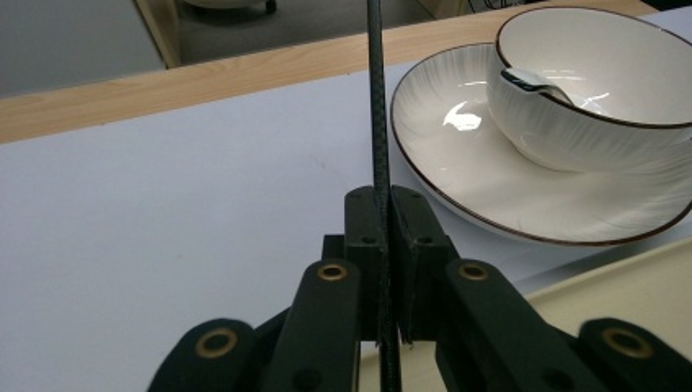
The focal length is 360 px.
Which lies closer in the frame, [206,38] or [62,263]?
[62,263]

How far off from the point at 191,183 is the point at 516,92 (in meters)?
0.202

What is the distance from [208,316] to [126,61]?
1.288 metres

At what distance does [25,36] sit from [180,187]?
121.5cm

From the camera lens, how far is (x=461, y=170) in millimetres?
226

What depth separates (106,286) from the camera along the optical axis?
0.626ft

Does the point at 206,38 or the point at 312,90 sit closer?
the point at 312,90

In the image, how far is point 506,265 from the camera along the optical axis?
19.5cm

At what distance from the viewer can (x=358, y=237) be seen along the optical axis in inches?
3.03

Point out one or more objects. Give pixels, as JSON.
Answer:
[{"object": "chopstick", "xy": [376, 98]}]

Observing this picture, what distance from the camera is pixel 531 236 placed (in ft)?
0.555

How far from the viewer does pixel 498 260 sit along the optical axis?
19.6 centimetres

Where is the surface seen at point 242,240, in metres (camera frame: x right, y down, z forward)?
(-0.061, 0.026, 0.207)

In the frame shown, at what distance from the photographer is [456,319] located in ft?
0.209

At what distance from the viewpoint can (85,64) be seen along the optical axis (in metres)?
1.124

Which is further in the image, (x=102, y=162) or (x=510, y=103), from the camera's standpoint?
(x=102, y=162)

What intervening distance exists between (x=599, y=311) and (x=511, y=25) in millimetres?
167

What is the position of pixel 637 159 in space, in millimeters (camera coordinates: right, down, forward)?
(146, -19, 176)
